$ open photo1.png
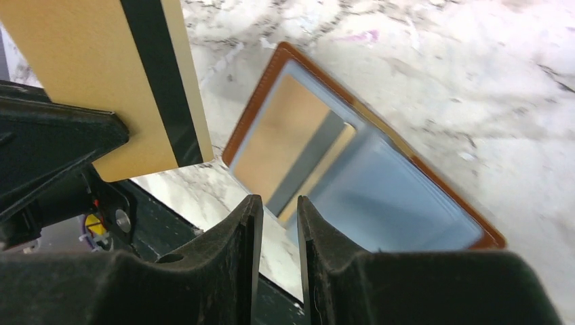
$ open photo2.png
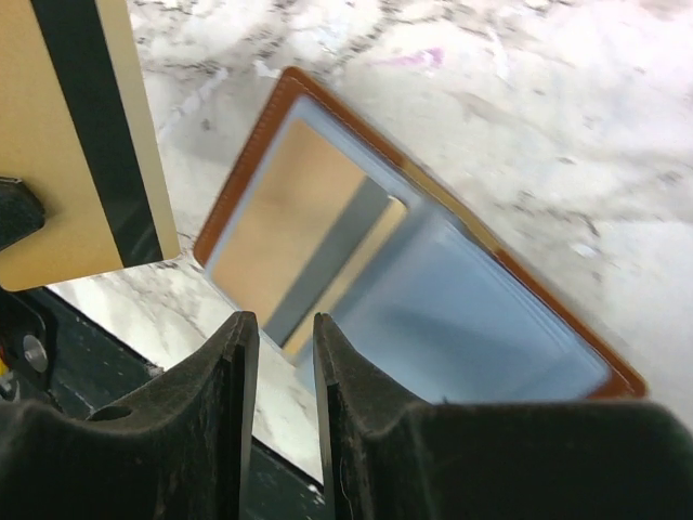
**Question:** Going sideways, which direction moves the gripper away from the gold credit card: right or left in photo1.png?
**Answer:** Right

